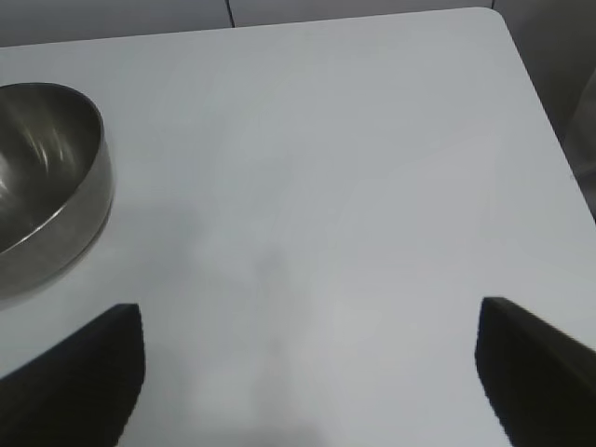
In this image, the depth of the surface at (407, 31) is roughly 572 mm.
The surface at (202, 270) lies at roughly 364 mm from the camera.
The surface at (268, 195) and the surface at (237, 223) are 40 mm apart.
